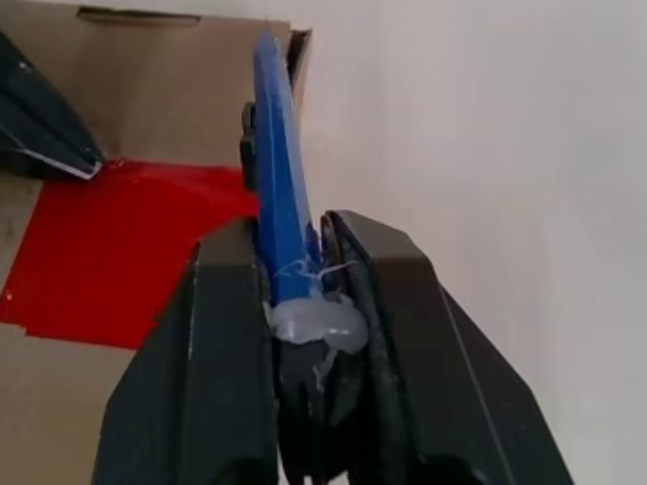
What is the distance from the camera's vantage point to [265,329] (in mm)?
67

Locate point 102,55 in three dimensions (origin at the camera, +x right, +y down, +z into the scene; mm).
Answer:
(-58, -49, 176)

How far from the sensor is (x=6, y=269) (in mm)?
151

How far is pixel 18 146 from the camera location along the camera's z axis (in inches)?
5.93

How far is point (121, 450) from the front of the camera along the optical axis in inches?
2.33

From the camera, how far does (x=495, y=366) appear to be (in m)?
0.069

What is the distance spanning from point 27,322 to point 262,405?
4.08 inches

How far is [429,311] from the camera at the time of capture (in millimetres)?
73

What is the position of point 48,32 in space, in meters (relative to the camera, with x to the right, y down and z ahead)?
(-0.074, -0.057, 0.180)

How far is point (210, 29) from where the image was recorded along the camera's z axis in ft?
0.587

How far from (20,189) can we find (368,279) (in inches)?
4.36

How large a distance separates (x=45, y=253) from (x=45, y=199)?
13 mm

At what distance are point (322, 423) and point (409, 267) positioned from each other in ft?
0.066

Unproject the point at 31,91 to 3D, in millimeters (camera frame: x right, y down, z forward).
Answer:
(-67, -35, 153)

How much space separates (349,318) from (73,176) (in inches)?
4.15

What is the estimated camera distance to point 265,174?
95 mm

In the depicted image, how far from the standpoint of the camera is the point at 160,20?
0.592ft
